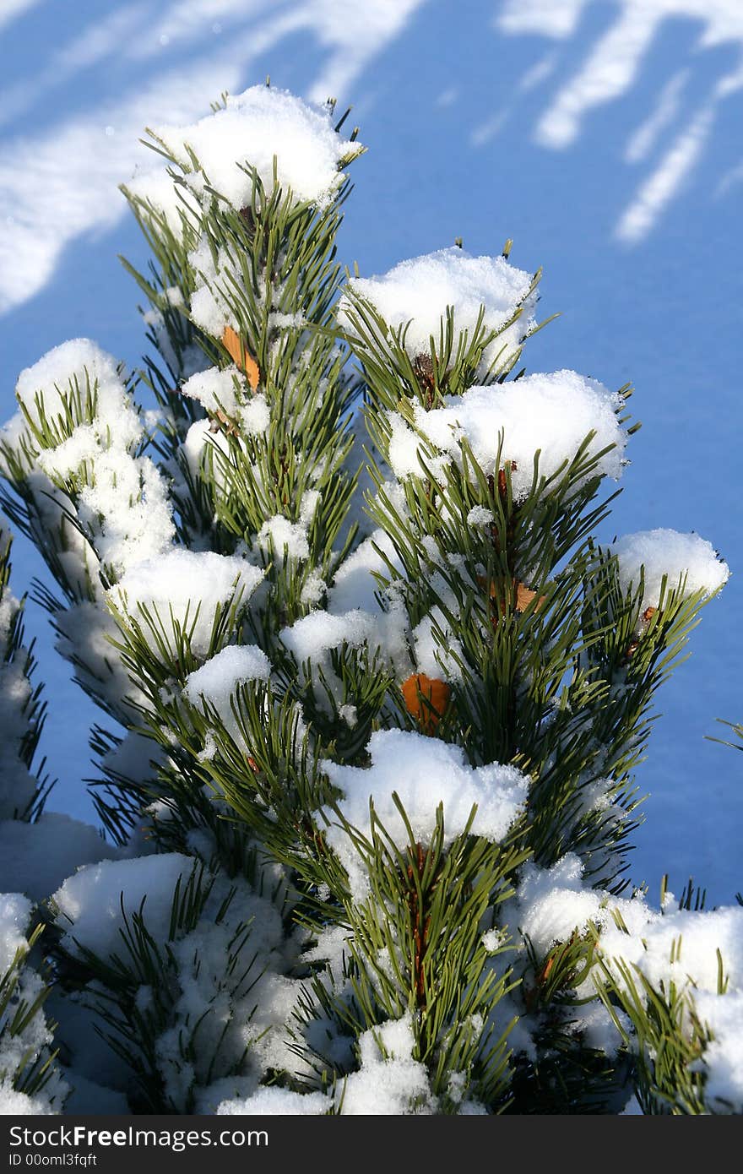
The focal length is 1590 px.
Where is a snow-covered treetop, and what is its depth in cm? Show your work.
Pixel: (258, 147)
Endpoints: (127, 184), (357, 142)
Apparent size = √((357 - 127)² + (184 - 142)²) = 234 px
Physical size ≈ 10.0 cm
Depth = focal length · physical size / apparent size = 1590 · 10.0 / 234 = 67.9 cm
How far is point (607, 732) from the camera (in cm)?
63.6
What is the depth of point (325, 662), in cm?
61.8
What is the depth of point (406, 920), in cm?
52.1
